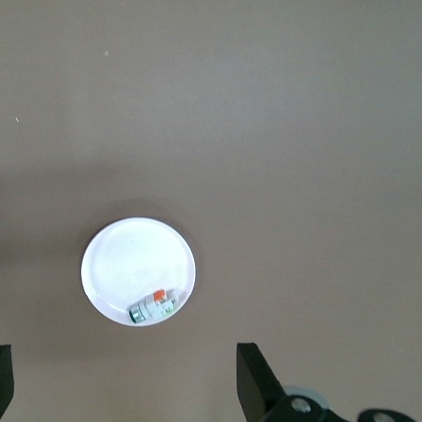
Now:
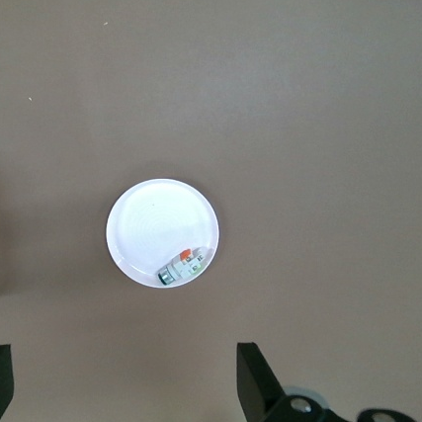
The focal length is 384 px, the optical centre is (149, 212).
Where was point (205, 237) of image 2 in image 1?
[180, 279]
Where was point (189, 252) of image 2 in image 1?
[163, 293]
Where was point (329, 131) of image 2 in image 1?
[312, 190]
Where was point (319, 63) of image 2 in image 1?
[311, 124]
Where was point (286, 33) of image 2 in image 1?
[283, 90]
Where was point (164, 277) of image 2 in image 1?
[135, 315]
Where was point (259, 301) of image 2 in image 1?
[225, 346]
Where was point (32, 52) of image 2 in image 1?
[24, 71]
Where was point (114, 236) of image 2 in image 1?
[89, 270]
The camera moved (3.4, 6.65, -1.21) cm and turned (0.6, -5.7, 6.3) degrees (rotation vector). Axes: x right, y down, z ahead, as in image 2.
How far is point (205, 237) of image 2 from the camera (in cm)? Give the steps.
In image 1: (180, 279)
Lens distortion: small
With the camera's turn undone = (180, 279) rotated by (-0.6, 5.7, -6.3) degrees = (226, 278)
Disparity in y = 278 − 237 = 41 px
Pixels from centre = 278 − 212 = 66 px
Depth = (focal length × move down − pixels from centre × move ahead) ÷ disparity = (384 × 6.65 − 66 × (-1.21)) ÷ 41 = (2553.6 − (-79.86)) ÷ 41 = 2633.46 ÷ 41 = 64.2 cm
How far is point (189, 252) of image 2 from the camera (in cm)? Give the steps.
In image 1: (163, 293)
Lens distortion: small
With the camera's turn undone = (163, 293) rotated by (-0.6, 5.7, -6.3) degrees = (211, 294)
Disparity in y = 294 − 252 = 42 px
Pixels from centre = 294 − 212 = 82 px
Depth = (focal length × move down − pixels from centre × move ahead) ÷ disparity = (384 × 6.65 − 82 × (-1.21)) ÷ 42 = (2553.6 − (-99.22)) ÷ 42 = 2652.82 ÷ 42 = 63.2 cm
